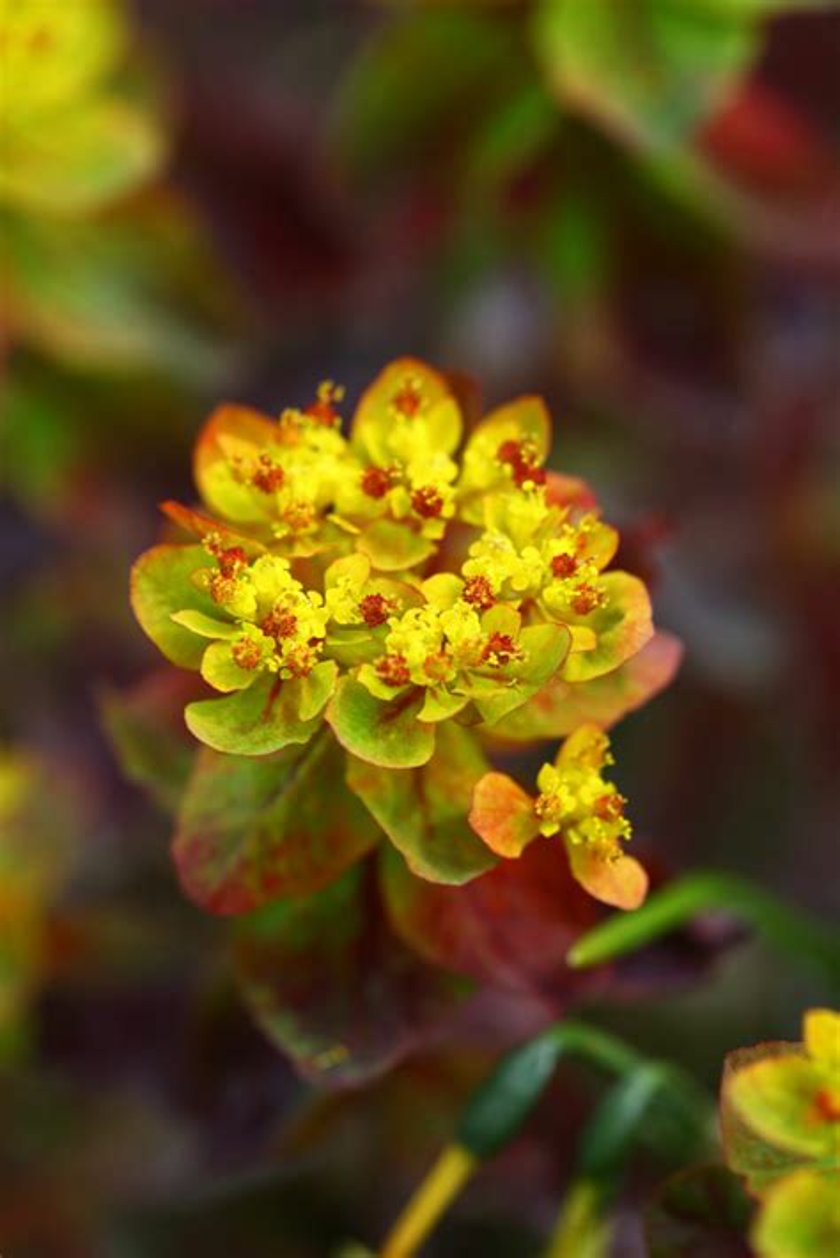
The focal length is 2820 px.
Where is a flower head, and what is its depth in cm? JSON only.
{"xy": [387, 564], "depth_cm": 31.7}
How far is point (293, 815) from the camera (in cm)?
32.5
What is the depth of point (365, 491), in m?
0.324
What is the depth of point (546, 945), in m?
0.339
